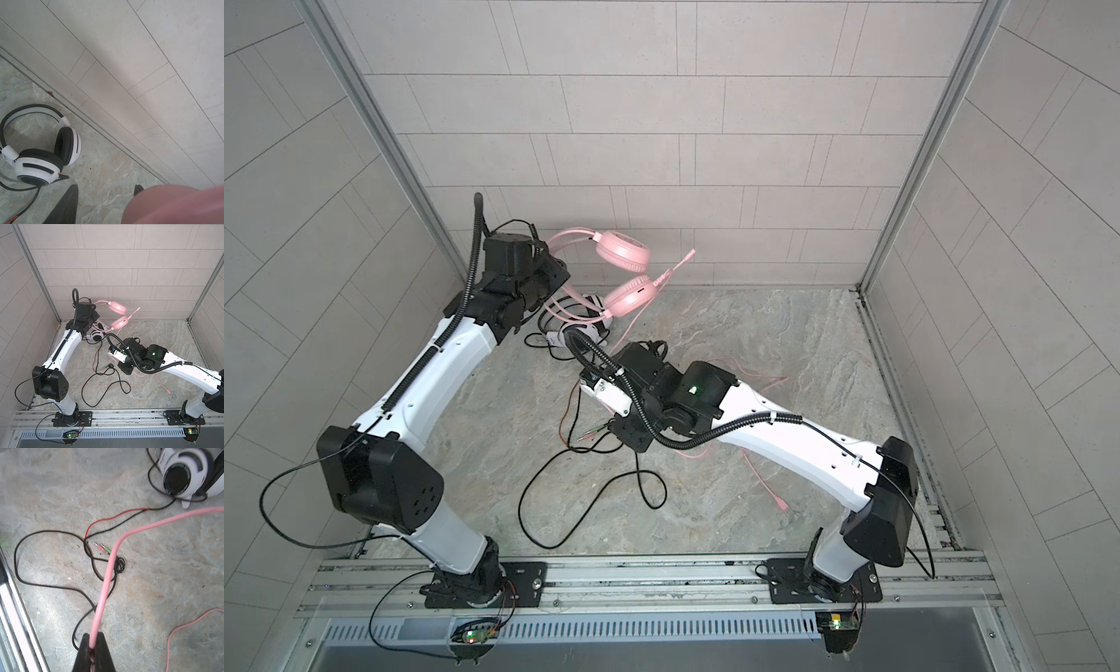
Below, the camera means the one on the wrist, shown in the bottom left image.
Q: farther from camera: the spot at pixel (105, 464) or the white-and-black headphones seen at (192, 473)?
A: spot at pixel (105, 464)
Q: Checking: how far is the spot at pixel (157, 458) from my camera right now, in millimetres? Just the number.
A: 422
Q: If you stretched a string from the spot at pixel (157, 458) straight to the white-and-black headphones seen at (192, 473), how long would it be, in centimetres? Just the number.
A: 15.5
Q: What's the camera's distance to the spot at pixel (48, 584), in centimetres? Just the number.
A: 30.1
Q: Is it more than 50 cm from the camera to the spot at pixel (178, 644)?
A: No
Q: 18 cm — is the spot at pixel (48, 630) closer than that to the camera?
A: No
